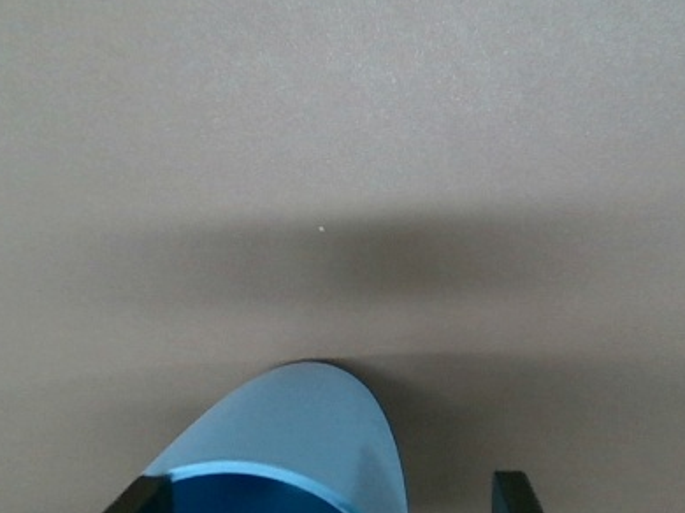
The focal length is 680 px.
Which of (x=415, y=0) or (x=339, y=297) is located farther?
(x=339, y=297)

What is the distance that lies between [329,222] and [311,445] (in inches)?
3.76

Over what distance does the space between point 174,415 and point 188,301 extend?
0.149 feet

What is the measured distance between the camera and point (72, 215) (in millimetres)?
252

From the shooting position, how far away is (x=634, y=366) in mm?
243

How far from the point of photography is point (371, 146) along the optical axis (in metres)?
0.237

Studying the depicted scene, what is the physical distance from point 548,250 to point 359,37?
9.9 cm

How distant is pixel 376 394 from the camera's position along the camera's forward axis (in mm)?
254

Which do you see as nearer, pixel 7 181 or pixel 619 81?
pixel 619 81

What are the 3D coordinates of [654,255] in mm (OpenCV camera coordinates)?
(110, 0, 235)

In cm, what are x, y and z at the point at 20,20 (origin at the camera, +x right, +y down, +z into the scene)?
(-11.2, -8.3, 24.0)

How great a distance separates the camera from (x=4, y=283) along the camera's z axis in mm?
259

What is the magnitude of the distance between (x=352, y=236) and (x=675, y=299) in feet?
0.386

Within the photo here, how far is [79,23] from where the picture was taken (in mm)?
238

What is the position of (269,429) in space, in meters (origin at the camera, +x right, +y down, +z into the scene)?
(-0.018, 0.043, 0.171)

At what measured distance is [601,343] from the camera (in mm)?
243

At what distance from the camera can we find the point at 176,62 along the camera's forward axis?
9.36 inches

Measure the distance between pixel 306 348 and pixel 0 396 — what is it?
0.121 metres

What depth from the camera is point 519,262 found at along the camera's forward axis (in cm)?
24.0

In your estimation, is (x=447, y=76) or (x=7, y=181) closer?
(x=447, y=76)

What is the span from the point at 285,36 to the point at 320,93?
0.075 ft
